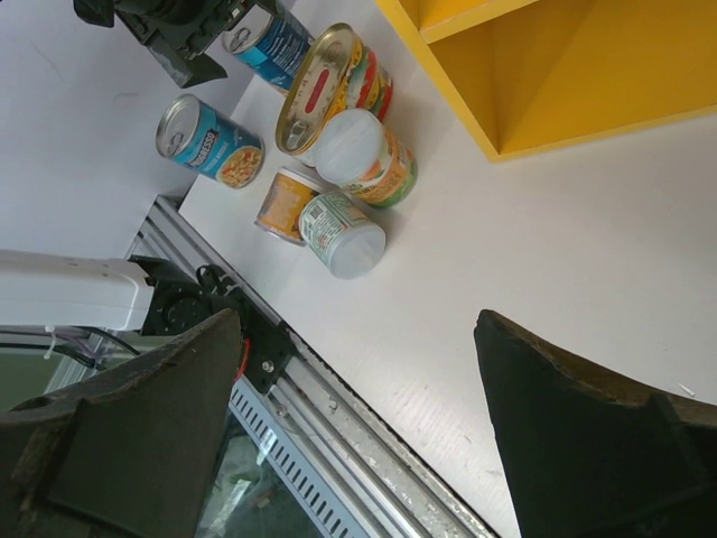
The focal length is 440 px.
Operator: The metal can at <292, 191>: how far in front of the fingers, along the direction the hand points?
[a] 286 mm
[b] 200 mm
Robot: a
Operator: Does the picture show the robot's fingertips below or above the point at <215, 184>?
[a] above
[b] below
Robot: b
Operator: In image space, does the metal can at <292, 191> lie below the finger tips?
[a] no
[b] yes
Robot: a
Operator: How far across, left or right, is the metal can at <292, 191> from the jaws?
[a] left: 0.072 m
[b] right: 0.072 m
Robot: a
